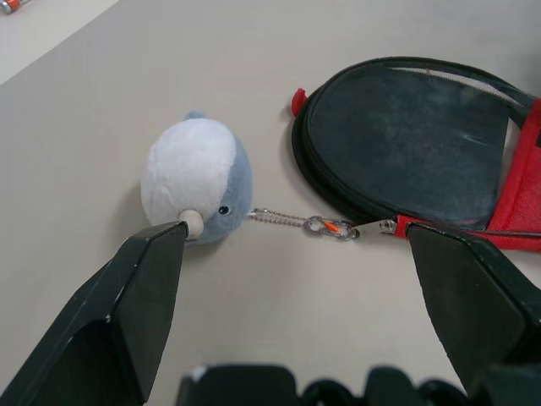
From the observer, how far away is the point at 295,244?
0.215 m

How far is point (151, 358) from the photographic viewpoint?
72 millimetres

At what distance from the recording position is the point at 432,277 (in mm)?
89

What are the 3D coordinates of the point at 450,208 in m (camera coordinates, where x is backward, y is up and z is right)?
(-0.210, -0.003, 0.114)

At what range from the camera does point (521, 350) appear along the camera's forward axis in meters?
0.060

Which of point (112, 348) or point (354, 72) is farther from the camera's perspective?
point (354, 72)

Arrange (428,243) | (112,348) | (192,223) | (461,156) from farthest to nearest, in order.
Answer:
(461,156) > (192,223) > (428,243) > (112,348)

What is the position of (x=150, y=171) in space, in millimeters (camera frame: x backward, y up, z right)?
(-171, 17, -62)

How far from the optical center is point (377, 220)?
212mm

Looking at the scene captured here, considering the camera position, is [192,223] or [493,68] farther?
[493,68]

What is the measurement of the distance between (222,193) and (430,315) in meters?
0.112

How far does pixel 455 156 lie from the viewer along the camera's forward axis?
233 mm

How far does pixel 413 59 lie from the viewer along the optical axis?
0.286 m

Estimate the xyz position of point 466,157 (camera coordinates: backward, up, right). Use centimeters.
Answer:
(-23.3, 3.3, 13.7)

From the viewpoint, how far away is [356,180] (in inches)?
8.71

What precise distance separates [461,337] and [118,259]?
79 mm

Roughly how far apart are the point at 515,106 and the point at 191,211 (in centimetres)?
25.8

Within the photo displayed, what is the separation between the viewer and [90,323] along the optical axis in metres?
0.057

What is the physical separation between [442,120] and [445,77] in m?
0.050

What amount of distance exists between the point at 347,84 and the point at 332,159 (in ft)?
0.268

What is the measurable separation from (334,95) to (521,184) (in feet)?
0.475

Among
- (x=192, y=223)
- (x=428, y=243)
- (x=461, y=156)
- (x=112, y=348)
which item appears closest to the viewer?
(x=112, y=348)

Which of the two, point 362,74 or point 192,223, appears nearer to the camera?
point 192,223
